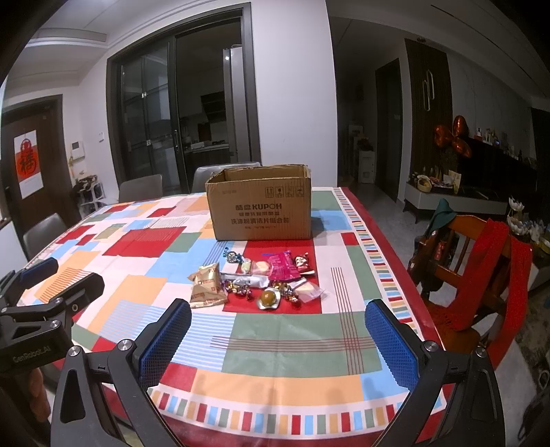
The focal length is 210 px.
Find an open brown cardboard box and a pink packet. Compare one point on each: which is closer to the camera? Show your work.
Open brown cardboard box: at (261, 206), depth: about 45.8 cm
Pink packet: at (284, 266), depth: about 37.2 cm
Depths: 37.2 < 45.8
Closer to the camera: pink packet
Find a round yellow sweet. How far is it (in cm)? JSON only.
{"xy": [269, 297], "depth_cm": 32.3}
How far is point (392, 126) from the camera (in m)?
2.49
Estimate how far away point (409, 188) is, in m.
2.14
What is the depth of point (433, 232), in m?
0.50
